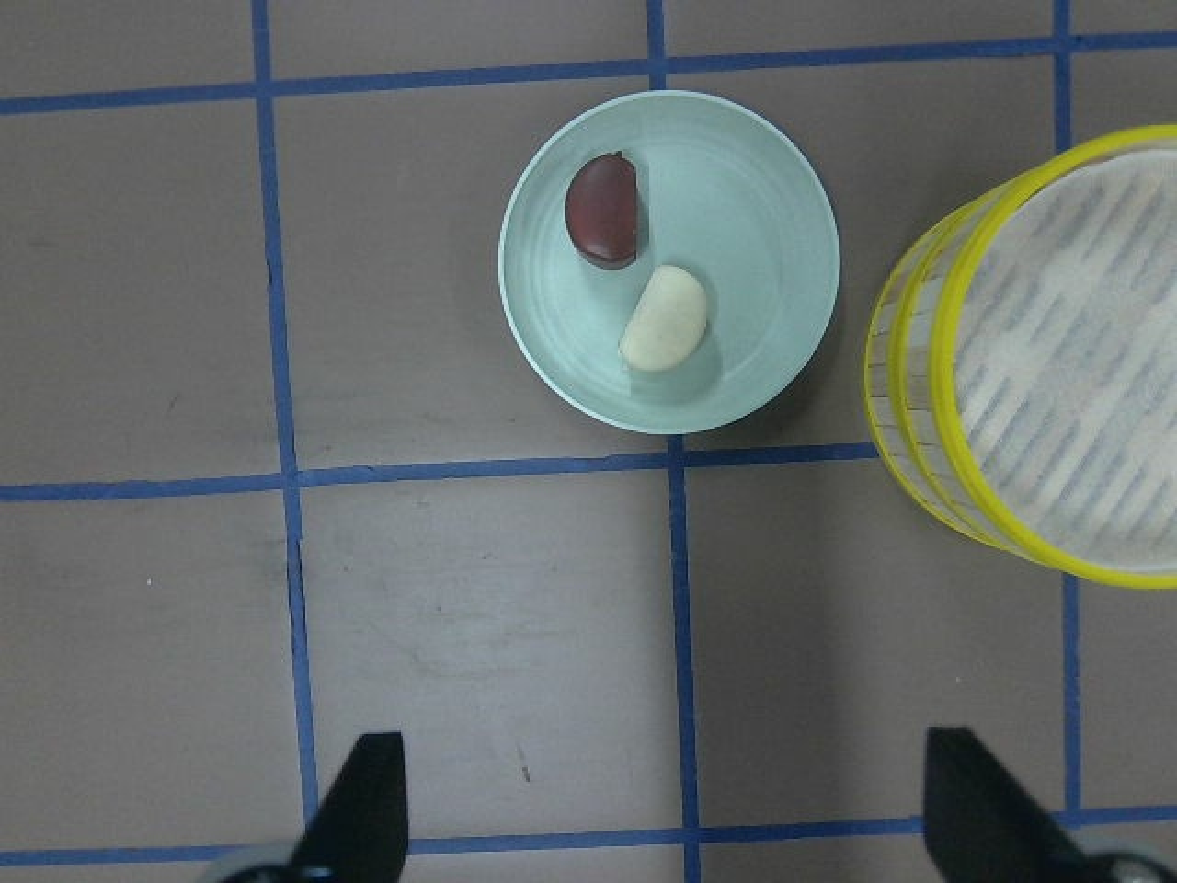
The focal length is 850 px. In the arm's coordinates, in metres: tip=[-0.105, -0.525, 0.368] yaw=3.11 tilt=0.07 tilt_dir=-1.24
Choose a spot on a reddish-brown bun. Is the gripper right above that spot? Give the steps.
Reddish-brown bun: at (604, 208)
Spot straight below the gripper: (628, 512)
Error right in the image: about -0.014 m
Error up in the image: about 0.178 m
Image right, in the arm's axes = (cos(yaw), sin(yaw)) = (cos(3.11), sin(3.11)) = (-1.000, 0.032)
Image up, in the arm's axes = (-sin(yaw), cos(yaw)) = (-0.032, -1.000)
Move = error right * image right + error up * image up = -0.014 * (-1.000, 0.032) + 0.178 * (-0.032, -1.000) = (0.008, -0.178) m
Goal = tip + move = (-0.105, -0.525) + (0.008, -0.178) = (-0.097, -0.703) m
Distance to move = sqrt(0.008^2 + (-0.178)^2) = 0.178 m
Lined up (within 0.02 m)? 0.178 >= 0.02, so no
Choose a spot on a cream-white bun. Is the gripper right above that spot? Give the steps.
Cream-white bun: at (666, 319)
Spot straight below the gripper: (628, 512)
Error right in the image: about 0.021 m
Error up in the image: about 0.116 m
Image right, in the arm's axes = (cos(yaw), sin(yaw)) = (cos(3.11), sin(3.11)) = (-1.000, 0.032)
Image up, in the arm's axes = (-sin(yaw), cos(yaw)) = (-0.032, -1.000)
Move = error right * image right + error up * image up = 0.021 * (-1.000, 0.032) + 0.116 * (-0.032, -1.000) = (-0.025, -0.115) m
Goal = tip + move = (-0.105, -0.525) + (-0.025, -0.115) = (-0.130, -0.640) m
Distance to move = sqrt((-0.025)^2 + (-0.115)^2) = 0.118 m
Lined up (within 0.02 m)? 0.118 >= 0.02, so no
